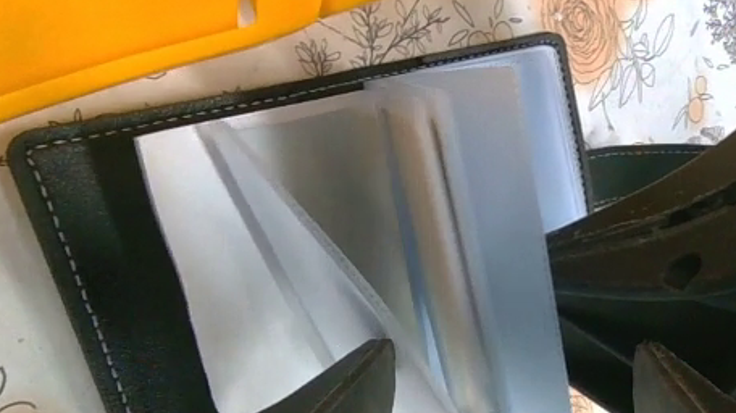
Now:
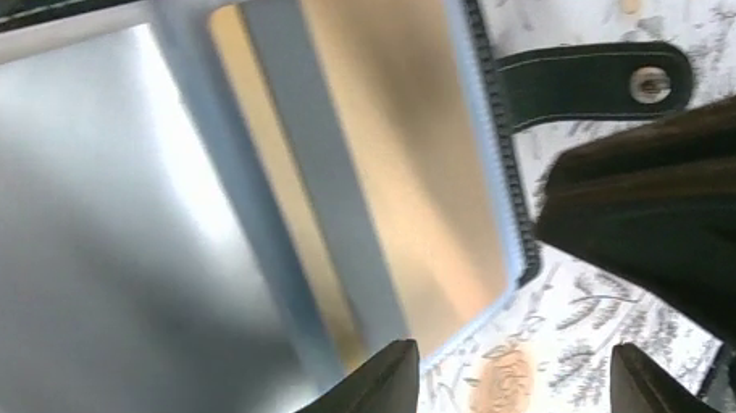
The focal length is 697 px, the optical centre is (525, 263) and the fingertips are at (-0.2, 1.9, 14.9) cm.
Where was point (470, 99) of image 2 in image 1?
[566, 179]
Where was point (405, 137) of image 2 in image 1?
[519, 206]
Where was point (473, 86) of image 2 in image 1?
[569, 169]
